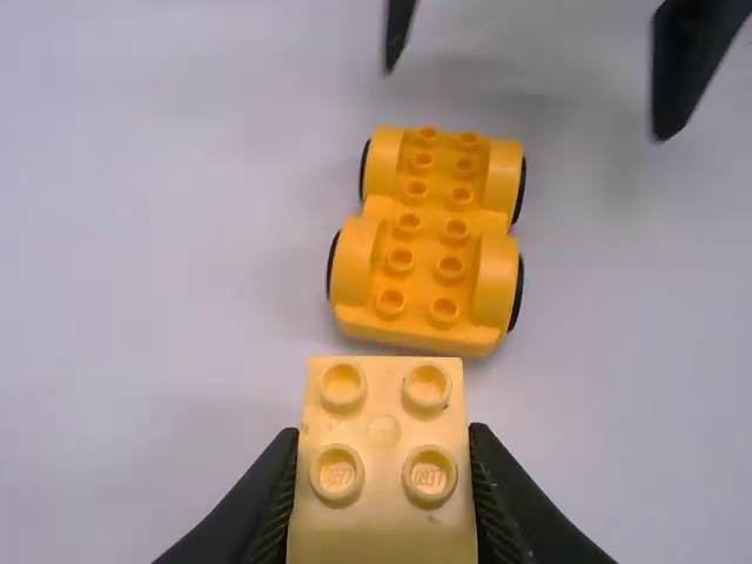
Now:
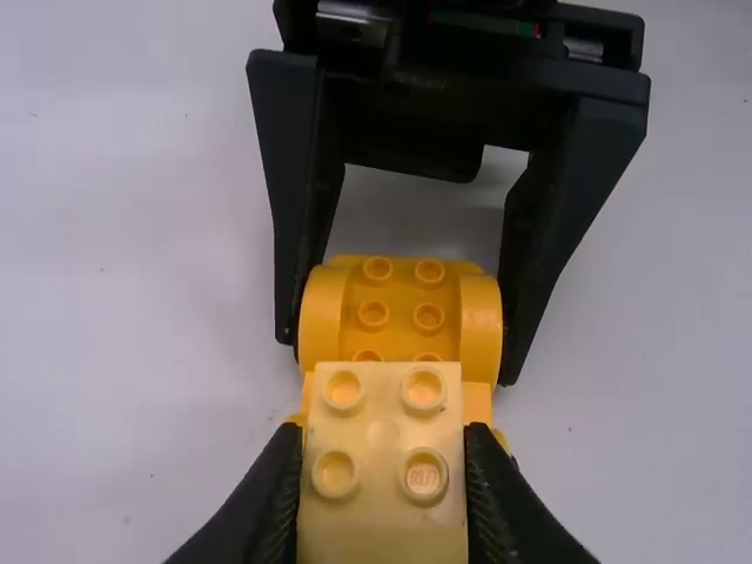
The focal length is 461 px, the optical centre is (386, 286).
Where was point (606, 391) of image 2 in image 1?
[618, 239]
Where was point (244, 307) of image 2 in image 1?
[331, 170]
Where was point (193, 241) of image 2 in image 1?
[288, 126]
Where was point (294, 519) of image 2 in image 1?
on the gripper
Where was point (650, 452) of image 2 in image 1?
[650, 279]
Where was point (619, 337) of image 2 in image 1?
[631, 205]
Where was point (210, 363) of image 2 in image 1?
[306, 204]
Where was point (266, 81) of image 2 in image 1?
moved
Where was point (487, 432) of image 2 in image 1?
on the gripper
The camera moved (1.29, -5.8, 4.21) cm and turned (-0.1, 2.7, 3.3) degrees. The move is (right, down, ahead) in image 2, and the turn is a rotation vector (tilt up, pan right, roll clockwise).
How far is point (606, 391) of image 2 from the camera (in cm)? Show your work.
Same point in image 1: (618, 239)
Lens distortion: small
With the camera's turn undone = (618, 239) rotated by (0.1, -2.7, -3.3) degrees = (588, 227)
Parallax in y = 227 - 391 = -164 px
Pixels from centre = 227 - 286 = -59 px
Depth = (focal length × move down - pixels from centre × move ahead) / parallax = (461 × (-5.8) - (-59) × 4.21) / (-164) = (-2673.8 - (-248.39)) / (-164) = -2425.41 / (-164) = 14.8 cm
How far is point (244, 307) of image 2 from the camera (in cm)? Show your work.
Same point in image 1: (331, 170)
Lens distortion: small
With the camera's turn undone = (331, 170) rotated by (0.1, -2.7, -3.3) degrees = (302, 172)
Parallax in y = 172 - 307 = -135 px
Pixels from centre = 172 - 286 = -114 px
Depth = (focal length × move down - pixels from centre × move ahead) / parallax = (461 × (-5.8) - (-114) × 4.21) / (-135) = (-2673.8 - (-479.94)) / (-135) = -2193.86 / (-135) = 16.3 cm
